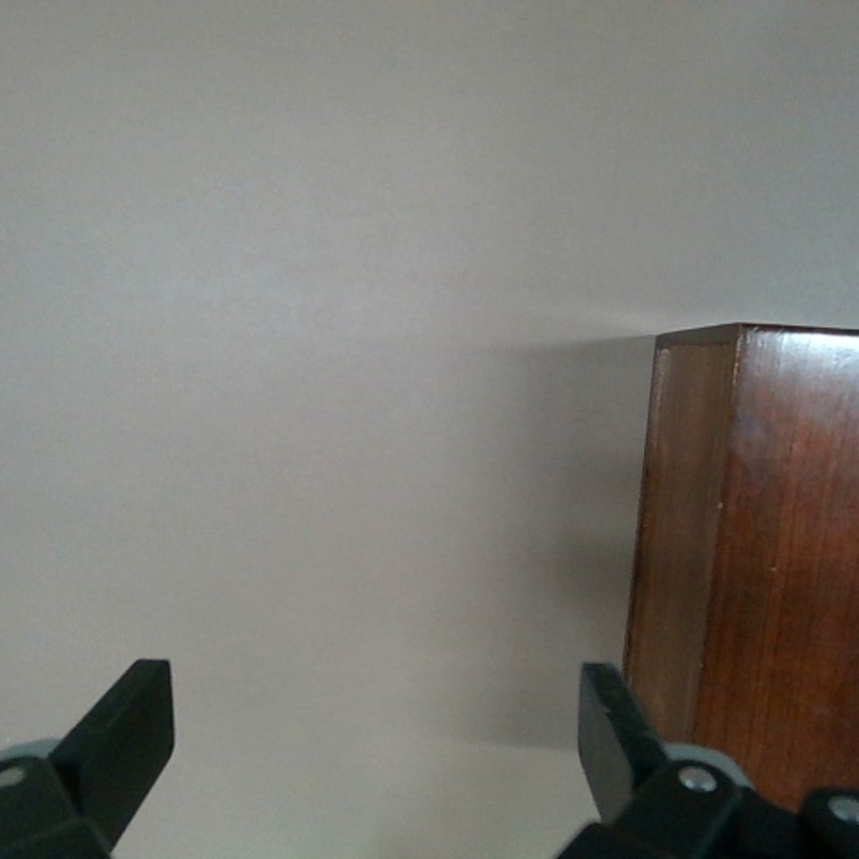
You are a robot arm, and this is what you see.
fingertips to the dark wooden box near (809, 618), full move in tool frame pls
right 0.257 m, down 0.076 m, forward 0.265 m
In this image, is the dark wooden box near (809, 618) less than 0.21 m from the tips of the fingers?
no
